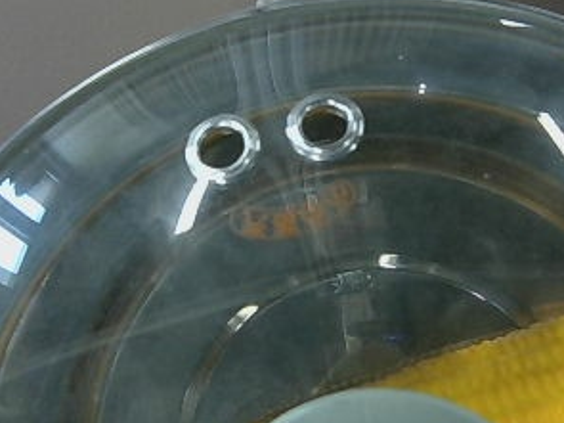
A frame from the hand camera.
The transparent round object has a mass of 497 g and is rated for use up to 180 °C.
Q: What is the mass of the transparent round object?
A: 497 g
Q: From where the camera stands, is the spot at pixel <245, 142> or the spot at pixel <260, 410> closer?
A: the spot at pixel <245, 142>
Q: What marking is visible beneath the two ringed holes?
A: There is a faint orange marking that resembles lettering.
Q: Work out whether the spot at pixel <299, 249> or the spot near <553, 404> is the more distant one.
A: the spot at pixel <299, 249>
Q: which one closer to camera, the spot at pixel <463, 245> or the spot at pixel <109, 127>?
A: the spot at pixel <109, 127>
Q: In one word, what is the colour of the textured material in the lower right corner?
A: Yellow
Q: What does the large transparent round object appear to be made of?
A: Clear glass or plastic
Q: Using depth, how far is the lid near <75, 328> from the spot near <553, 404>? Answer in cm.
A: approx. 12.8 cm
